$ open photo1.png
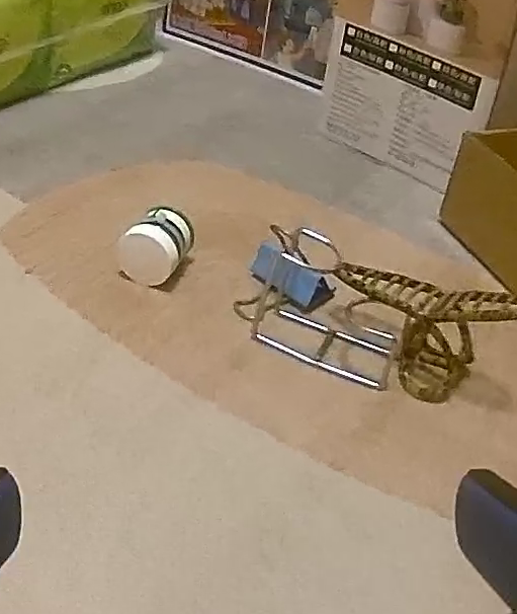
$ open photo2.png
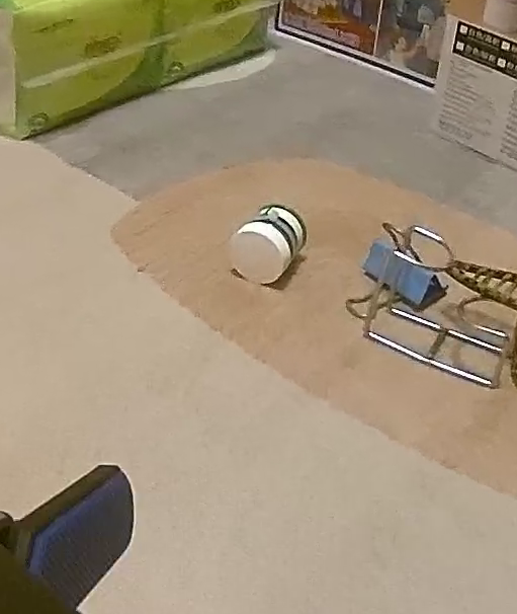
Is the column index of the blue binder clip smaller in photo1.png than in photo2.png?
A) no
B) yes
B
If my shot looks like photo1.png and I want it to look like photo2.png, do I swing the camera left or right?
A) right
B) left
B
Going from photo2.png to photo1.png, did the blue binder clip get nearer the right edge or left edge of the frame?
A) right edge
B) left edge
B
